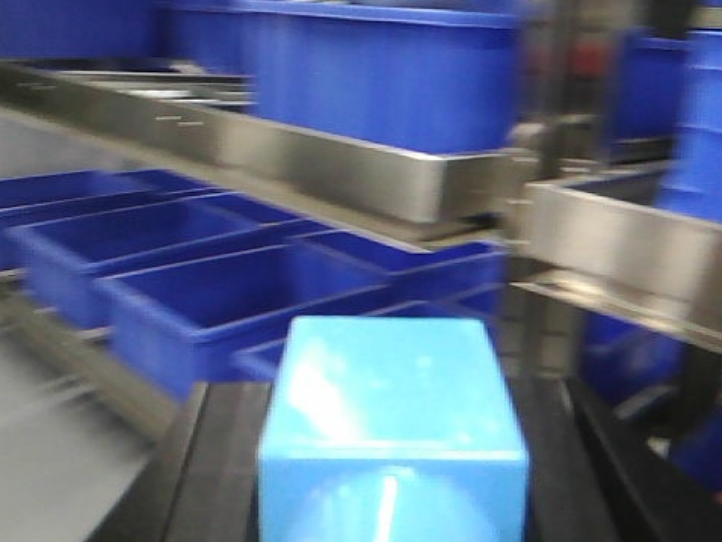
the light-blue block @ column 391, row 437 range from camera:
0.1 m
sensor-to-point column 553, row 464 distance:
0.1 m
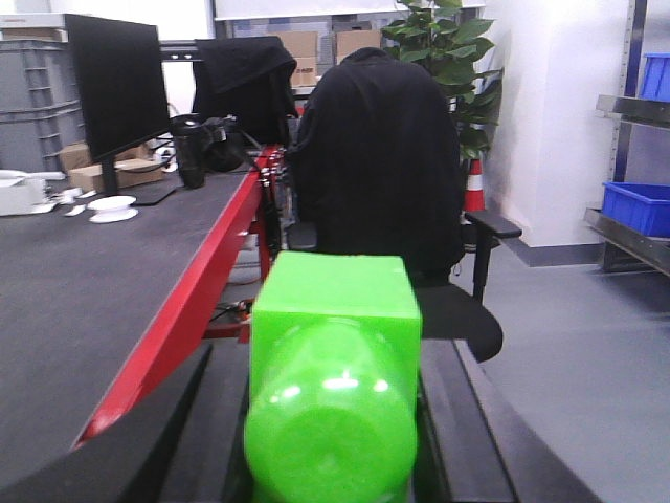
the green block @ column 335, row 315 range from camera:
0.1 m
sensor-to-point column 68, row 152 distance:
1.7 m
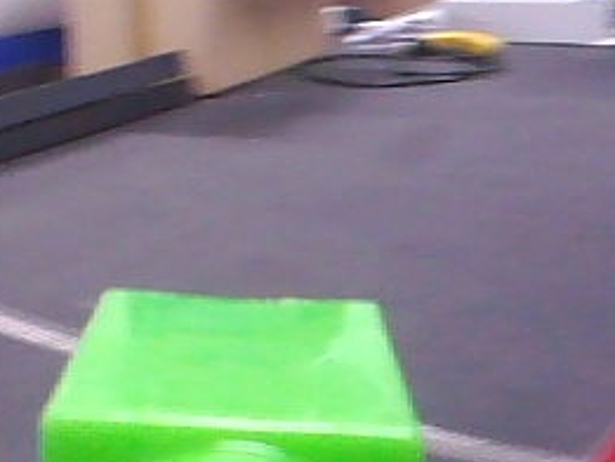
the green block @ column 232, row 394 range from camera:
0.1 m
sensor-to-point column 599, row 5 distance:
2.1 m
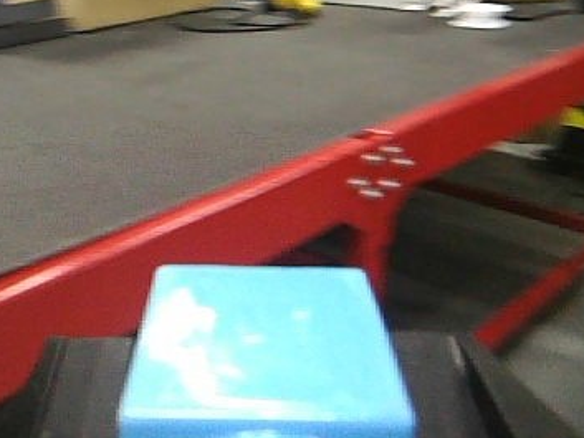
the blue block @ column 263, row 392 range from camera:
0.1 m
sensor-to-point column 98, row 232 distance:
0.8 m
